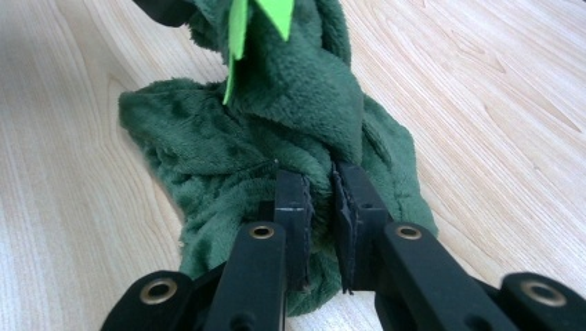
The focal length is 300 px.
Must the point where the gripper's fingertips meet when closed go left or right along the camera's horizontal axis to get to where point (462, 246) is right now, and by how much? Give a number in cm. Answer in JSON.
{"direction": "right", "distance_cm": 9.0}

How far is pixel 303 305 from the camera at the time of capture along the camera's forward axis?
0.390 feet

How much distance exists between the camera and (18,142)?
0.570 ft

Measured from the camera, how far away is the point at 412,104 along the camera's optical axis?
8.84 inches

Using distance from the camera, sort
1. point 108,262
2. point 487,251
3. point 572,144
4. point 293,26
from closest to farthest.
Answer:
point 293,26 → point 108,262 → point 487,251 → point 572,144

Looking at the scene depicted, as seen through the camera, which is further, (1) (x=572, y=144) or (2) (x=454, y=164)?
(1) (x=572, y=144)

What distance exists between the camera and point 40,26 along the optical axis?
22.0 cm

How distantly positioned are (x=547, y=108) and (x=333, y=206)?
0.247m

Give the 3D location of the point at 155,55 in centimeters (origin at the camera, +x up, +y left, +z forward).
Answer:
(8.2, 10.1, 22.0)

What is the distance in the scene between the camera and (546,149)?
21.7 centimetres

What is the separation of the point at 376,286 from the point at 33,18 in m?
0.297

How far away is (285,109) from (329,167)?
0.023 meters

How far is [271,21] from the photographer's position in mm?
84

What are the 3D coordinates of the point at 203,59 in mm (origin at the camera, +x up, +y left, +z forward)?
(80, 66, 224)

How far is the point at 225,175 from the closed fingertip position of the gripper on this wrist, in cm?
6.5

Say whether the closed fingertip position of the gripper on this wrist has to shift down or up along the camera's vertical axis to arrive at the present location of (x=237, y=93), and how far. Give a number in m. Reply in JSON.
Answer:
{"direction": "up", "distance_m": 0.032}

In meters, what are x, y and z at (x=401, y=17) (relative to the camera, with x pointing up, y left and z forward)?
(0.139, -0.102, 0.278)

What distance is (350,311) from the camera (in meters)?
0.149

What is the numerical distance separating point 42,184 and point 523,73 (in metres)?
0.360

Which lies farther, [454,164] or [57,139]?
[454,164]

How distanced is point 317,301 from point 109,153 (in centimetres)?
14.5

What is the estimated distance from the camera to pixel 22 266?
0.467 feet

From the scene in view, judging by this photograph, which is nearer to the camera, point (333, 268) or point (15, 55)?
point (333, 268)

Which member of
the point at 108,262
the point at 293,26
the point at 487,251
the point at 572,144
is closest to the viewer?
the point at 293,26

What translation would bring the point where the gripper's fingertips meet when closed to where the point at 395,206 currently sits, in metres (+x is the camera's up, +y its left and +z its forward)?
(-0.007, -0.032, 0.004)

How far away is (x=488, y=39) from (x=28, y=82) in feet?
1.211

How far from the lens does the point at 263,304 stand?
0.051 m
